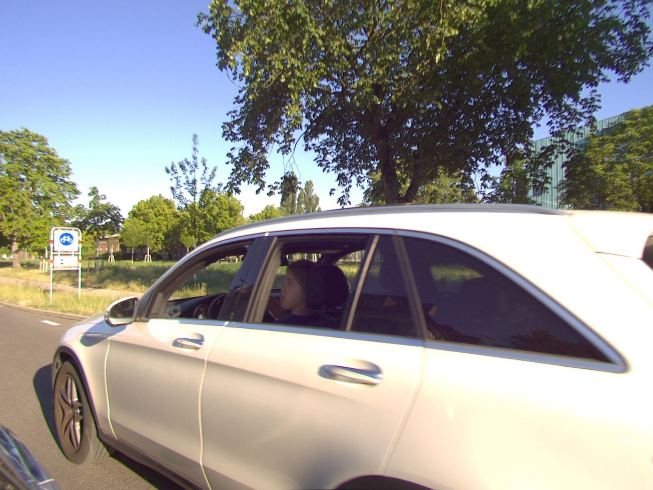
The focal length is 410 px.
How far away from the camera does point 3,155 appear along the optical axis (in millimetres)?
37168

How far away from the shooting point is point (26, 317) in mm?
9632

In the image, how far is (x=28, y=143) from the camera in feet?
117

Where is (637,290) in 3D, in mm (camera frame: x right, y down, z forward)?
(1569, 223, 2019)

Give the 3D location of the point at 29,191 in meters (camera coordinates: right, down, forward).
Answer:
(-25.99, -4.58, 36.26)

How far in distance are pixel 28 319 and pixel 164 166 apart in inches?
321

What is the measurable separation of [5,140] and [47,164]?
389 cm

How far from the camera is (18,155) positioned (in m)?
37.4

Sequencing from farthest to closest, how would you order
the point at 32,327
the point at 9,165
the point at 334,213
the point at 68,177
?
the point at 68,177 > the point at 9,165 > the point at 32,327 > the point at 334,213

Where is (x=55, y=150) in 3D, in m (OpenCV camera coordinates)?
(-25.01, -8.44, 38.08)

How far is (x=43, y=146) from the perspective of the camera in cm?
3726

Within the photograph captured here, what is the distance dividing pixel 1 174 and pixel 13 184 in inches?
80.1

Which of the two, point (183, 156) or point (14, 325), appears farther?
point (183, 156)

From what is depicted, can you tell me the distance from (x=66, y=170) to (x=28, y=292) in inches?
1103

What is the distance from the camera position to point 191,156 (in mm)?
16371

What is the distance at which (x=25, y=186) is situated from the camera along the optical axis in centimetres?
3663

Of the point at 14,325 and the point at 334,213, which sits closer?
the point at 334,213

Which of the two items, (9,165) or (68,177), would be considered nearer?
(9,165)

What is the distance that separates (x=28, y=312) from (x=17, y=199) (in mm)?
29870

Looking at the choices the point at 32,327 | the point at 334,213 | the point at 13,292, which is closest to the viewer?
the point at 334,213

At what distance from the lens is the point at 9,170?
33849 millimetres

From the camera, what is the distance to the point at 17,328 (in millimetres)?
8166

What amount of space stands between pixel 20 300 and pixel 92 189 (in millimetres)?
14318
